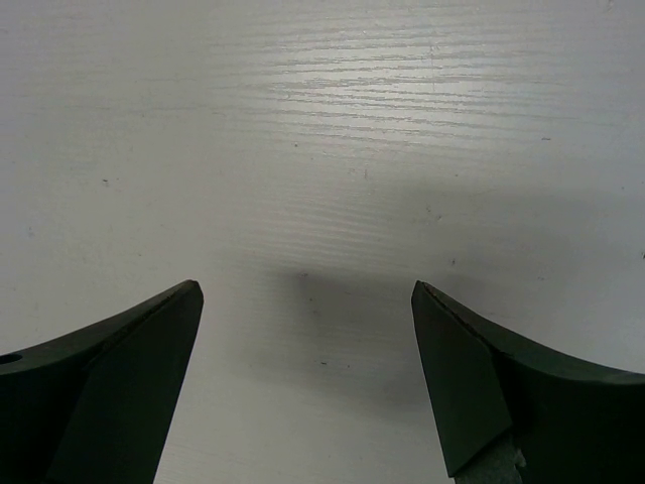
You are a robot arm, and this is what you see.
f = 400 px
The depth of point (254, 68) is 19.4 centimeters.
The distance from point (91, 206) to point (254, 68) is 12.9 centimeters.
The 3D distance between point (290, 39) and point (344, 207) comes to 8.4 centimeters.
